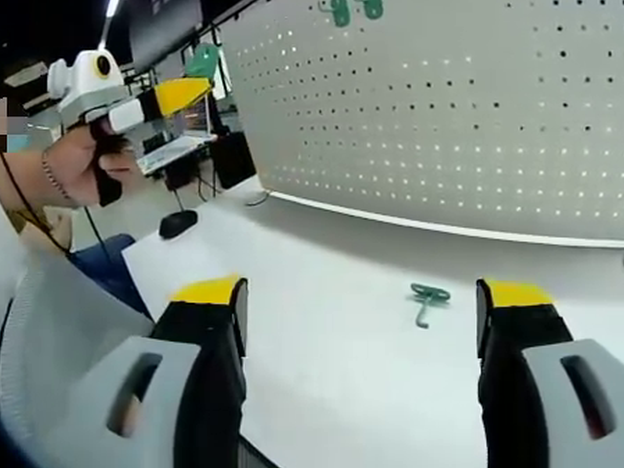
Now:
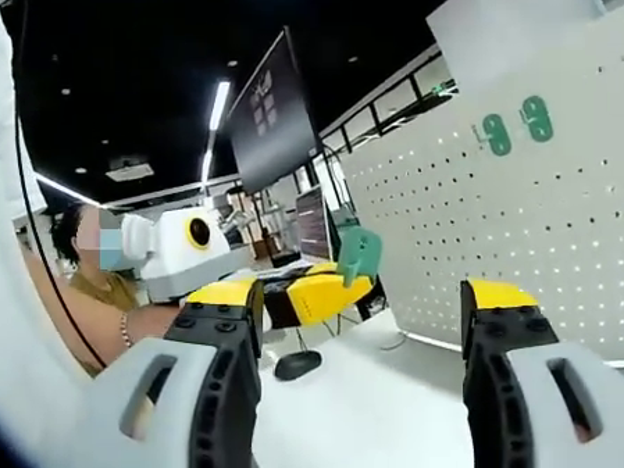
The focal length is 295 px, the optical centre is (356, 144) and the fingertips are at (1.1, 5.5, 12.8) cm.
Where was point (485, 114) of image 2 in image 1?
out of view
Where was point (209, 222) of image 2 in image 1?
[110, 59]
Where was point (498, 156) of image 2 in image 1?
[339, 27]
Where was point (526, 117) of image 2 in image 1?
out of view
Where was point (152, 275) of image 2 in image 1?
[67, 103]
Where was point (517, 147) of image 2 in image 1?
[355, 20]
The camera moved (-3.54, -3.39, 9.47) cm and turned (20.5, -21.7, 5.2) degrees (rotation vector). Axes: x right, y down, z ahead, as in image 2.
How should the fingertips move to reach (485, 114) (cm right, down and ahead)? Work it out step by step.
Match in image 1: out of view, so can't triangulate
Depth by eye ≈ 29.2 cm
Right of the camera ≈ 13.7 cm
Down from the camera ≈ -3.2 cm
Offset = (right, down, depth) - fingertips = (13.7, -3.2, 29.2) - (1.1, 5.5, 12.8) = (12.6, -8.7, 16.4) cm
Is that point where the fingertips would close? no
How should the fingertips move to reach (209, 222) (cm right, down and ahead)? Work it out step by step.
Match in image 1: (110, 59)
Lens distortion: too large to triangulate
Depth by eye ≈ 21.3 cm
Right of the camera ≈ -12.1 cm
Down from the camera ≈ 6.4 cm
Offset = (right, down, depth) - fingertips = (-12.1, 6.4, 21.3) - (1.1, 5.5, 12.8) = (-13.2, 0.9, 8.5) cm
Is that point where the fingertips would close? no
